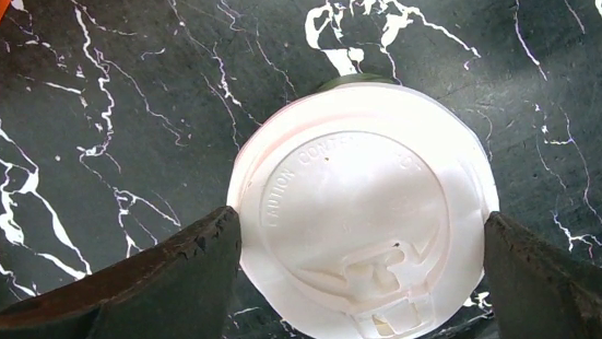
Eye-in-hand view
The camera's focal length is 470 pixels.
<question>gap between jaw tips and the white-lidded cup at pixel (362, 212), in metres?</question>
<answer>0.004 meters.</answer>
